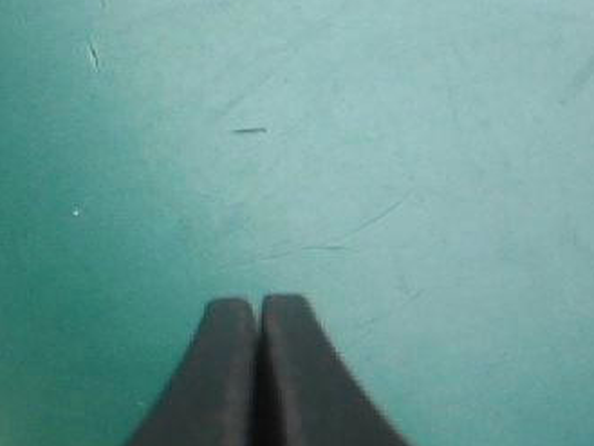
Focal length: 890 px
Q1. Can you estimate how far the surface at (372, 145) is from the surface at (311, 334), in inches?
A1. approx 5.4 inches

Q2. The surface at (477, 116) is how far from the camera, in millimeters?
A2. Roughly 240 millimeters.

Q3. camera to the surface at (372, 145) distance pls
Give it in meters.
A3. That's 0.236 meters.

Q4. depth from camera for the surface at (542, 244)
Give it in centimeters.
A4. About 23.8 centimeters.

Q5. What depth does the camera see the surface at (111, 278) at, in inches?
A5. I'd say 8.9 inches.

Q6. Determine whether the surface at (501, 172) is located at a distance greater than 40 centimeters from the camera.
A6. No.

